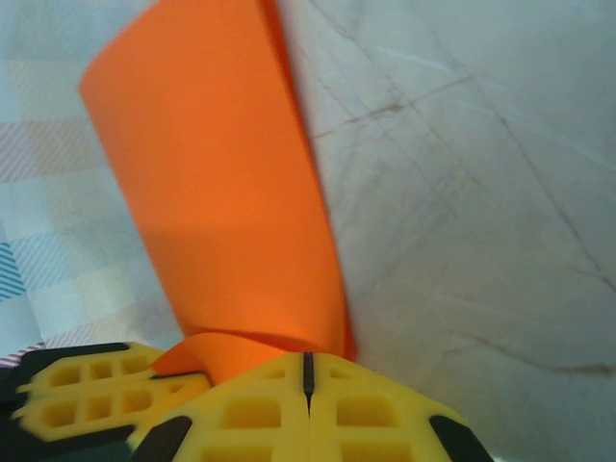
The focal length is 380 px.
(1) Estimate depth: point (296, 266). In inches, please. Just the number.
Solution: 3.9
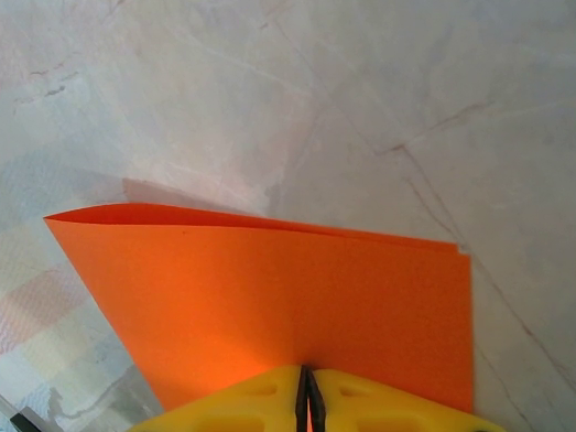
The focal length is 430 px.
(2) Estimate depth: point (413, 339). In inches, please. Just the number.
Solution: 2.6
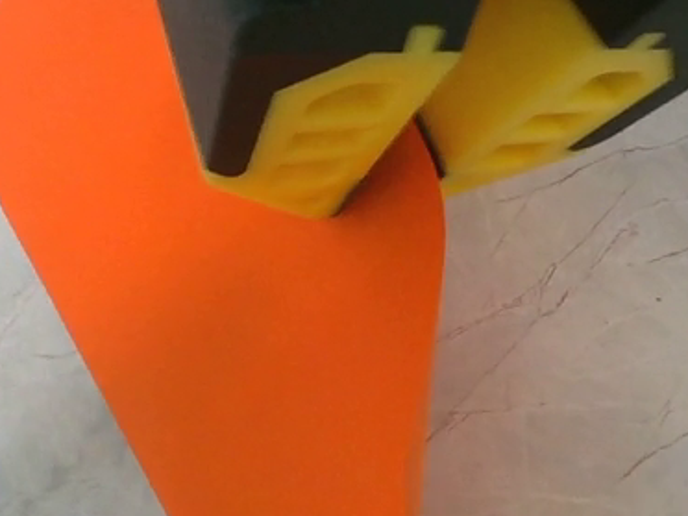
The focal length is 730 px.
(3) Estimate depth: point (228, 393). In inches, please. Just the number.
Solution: 6.1
